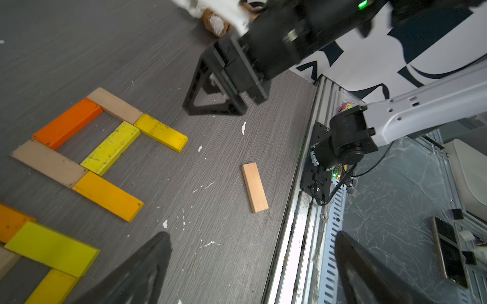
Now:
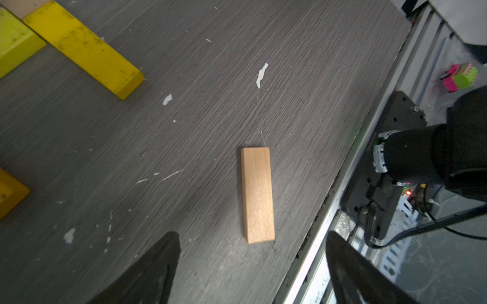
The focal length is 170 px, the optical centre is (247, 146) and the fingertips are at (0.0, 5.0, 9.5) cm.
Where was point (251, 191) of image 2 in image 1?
[251, 186]
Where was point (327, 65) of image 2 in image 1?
[276, 116]
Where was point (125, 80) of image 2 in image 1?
[182, 142]
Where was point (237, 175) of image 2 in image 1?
[242, 180]
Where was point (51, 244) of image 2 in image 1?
[157, 229]
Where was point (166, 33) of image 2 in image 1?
[193, 117]
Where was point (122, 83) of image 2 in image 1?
[181, 144]
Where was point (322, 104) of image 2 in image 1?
[278, 136]
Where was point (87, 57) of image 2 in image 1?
[163, 135]
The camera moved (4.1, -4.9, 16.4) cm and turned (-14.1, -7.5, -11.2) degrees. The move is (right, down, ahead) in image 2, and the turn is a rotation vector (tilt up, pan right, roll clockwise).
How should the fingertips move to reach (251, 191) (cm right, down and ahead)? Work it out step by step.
Match in image 1: (251, 186)
Lens distortion: small
Without the rotation = (251, 186) rotated by (14.1, 7.5, 11.2) degrees = (269, 146)
Disparity in y = 146 - 191 = -45 px
Pixels from centre = 146 - 146 = 0 px
Depth = (focal length * move down - pixels from centre * move ahead) / disparity = (170 * (-4.9) - 0 * 16.4) / (-45) = (-833 - 0) / (-45) = -833 / (-45) = 18.5 cm
Right of the camera ≈ 0.5 cm
Down from the camera ≈ 4.7 cm
From the fingertips = (right, down, depth) - fingertips = (0.5, 4.7, 18.5) - (0.0, 5.0, 9.5) = (0.5, -0.3, 9.0) cm
Would the fingertips close on that exact spot? no
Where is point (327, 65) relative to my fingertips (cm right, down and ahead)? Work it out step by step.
Match in image 1: (276, 116)
Lens distortion: small, but non-square pixels can throw off triangulation
Estimated depth ≈ 24.3 cm
Right of the camera ≈ 11.4 cm
Down from the camera ≈ -10.8 cm
From the fingertips = (right, down, depth) - fingertips = (11.4, -10.8, 24.3) - (0.0, 5.0, 9.5) = (11.4, -15.8, 14.8) cm
Would the fingertips close on that exact spot? no
